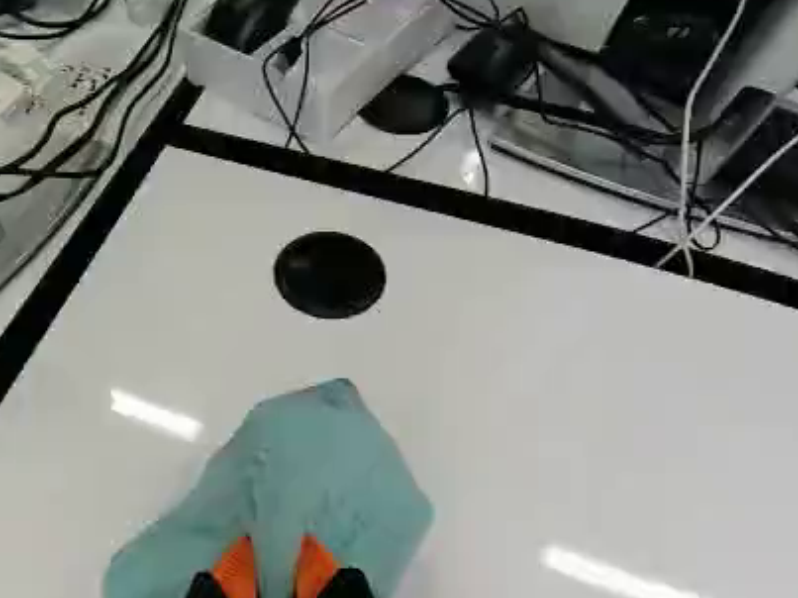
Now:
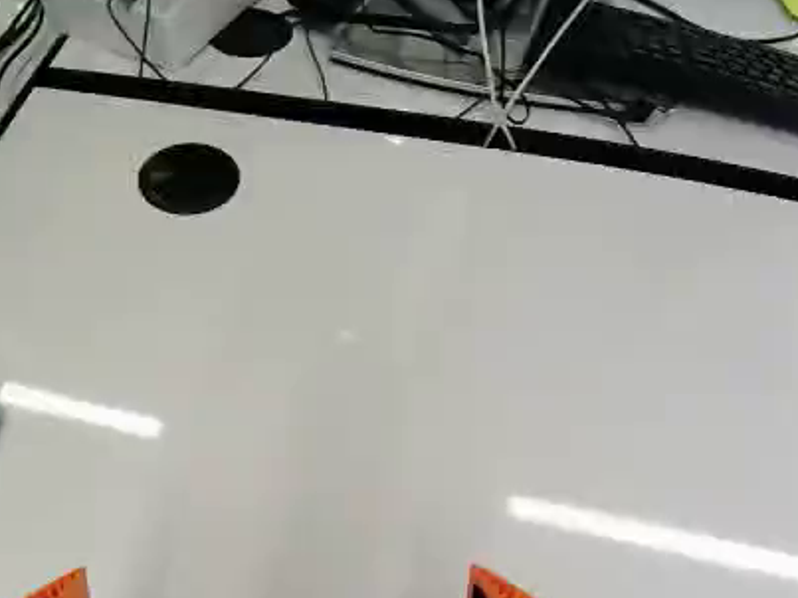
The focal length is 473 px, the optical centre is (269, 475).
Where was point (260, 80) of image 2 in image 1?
[413, 164]
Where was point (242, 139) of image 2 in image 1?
[391, 233]
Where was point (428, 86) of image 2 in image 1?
[602, 191]
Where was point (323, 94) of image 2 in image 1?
[483, 188]
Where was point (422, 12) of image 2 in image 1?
[603, 106]
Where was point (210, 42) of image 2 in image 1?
[360, 112]
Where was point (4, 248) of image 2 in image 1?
[127, 338]
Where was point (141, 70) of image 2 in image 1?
[287, 142]
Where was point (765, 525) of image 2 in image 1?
out of view
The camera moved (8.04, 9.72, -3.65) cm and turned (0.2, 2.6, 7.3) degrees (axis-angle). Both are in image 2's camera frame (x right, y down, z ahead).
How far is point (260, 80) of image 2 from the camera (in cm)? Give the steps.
In image 1: (413, 164)
Lens distortion: small
Corrected for the turn = (413, 164) rotated by (-0.2, -2.6, -7.3) degrees = (350, 155)
Parallax in x = 350 - 260 = 90 px
Pixels from centre = 350 - 269 = 81 px
Depth = (focal length * move right - pixels from centre * move ahead) / parallax = (473 * 8.04 - 81 * (-3.65)) / 90 = (3802.92 - (-295.65)) / 90 = 4098.57 / 90 = 45.5 cm
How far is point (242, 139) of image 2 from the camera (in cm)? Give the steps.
In image 1: (391, 233)
Lens distortion: small
Corrected for the turn = (391, 233) rotated by (-0.2, -2.6, -7.3) degrees = (337, 225)
Parallax in x = 337 - 242 = 95 px
Pixels from centre = 337 - 269 = 68 px
Depth = (focal length * move right - pixels from centre * move ahead) / parallax = (473 * 8.04 - 68 * (-3.65)) / 95 = (3802.92 - (-248.2)) / 95 = 4051.12 / 95 = 42.6 cm
